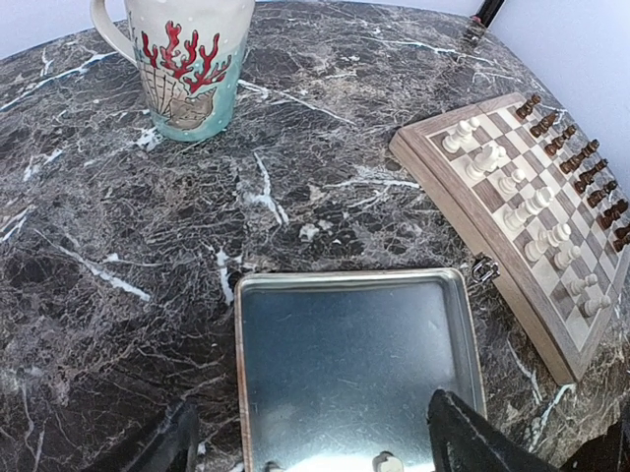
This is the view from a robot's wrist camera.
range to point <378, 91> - 14 in
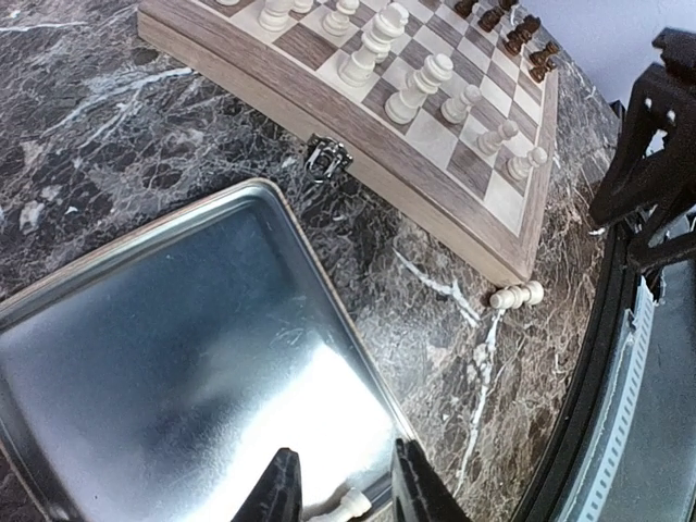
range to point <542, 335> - 9 in
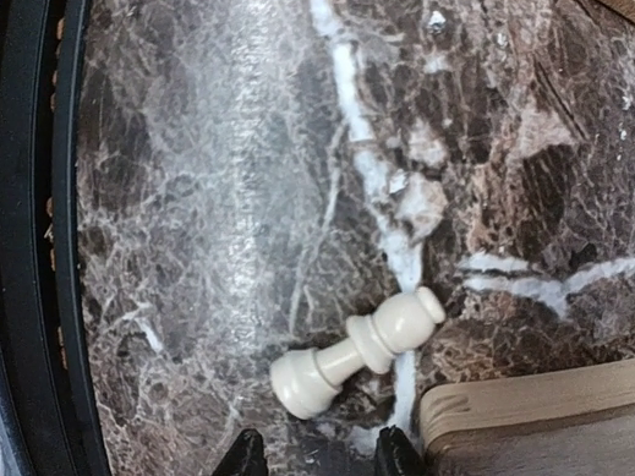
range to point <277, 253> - 4 in
